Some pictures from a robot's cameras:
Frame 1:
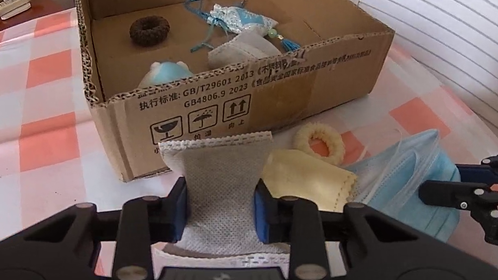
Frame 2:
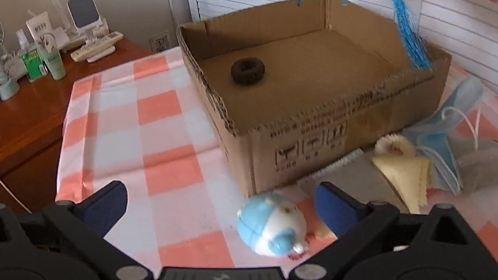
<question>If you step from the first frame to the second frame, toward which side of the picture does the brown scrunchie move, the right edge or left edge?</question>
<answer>right edge</answer>
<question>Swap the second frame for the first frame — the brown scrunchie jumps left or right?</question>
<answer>left</answer>
